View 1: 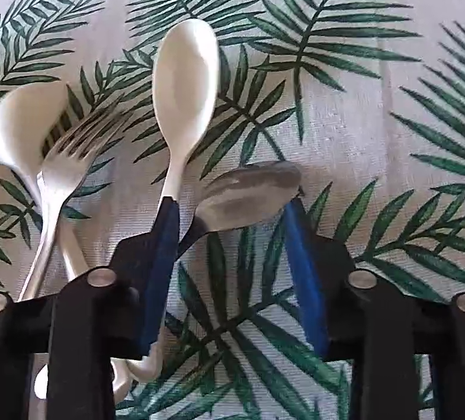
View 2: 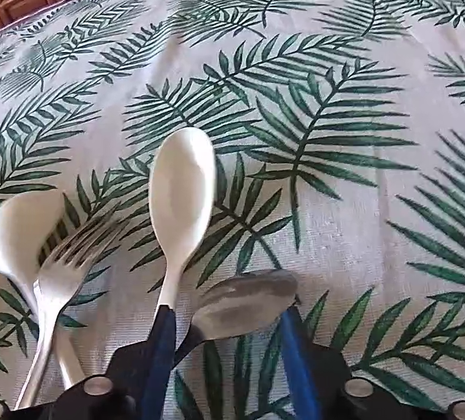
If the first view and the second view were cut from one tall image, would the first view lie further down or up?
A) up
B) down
B
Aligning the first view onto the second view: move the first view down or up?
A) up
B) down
B
